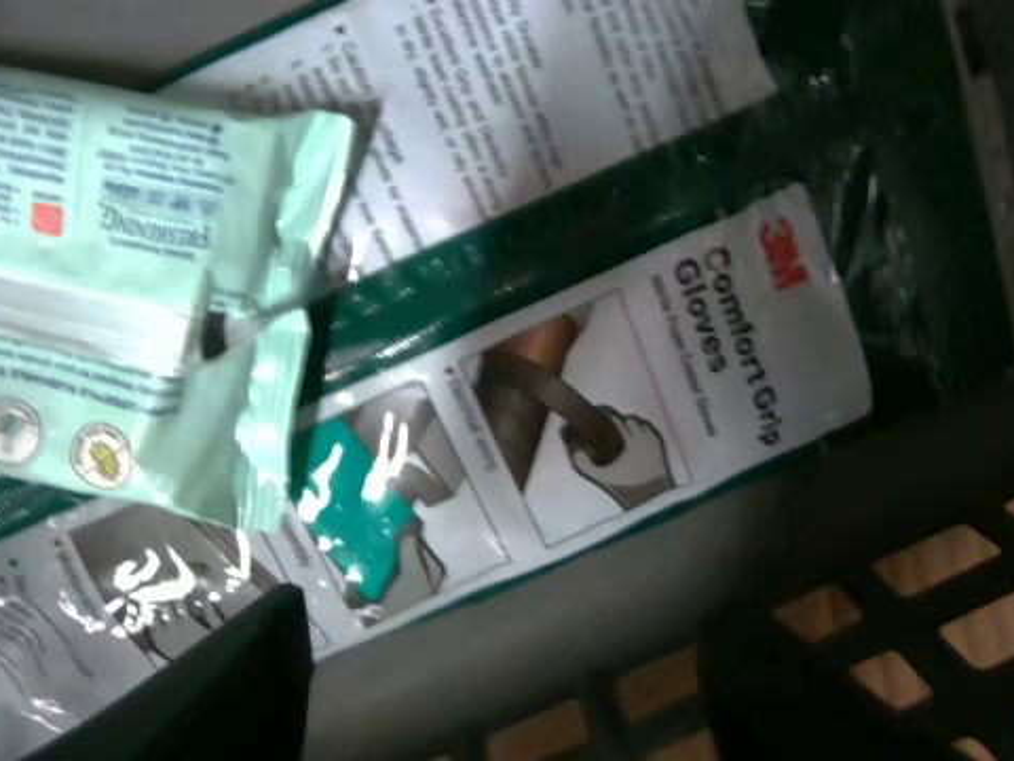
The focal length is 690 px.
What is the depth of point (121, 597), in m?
0.156
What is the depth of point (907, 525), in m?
0.173
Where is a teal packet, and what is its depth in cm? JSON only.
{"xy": [60, 214], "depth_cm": 12.3}
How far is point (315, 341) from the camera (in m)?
0.146
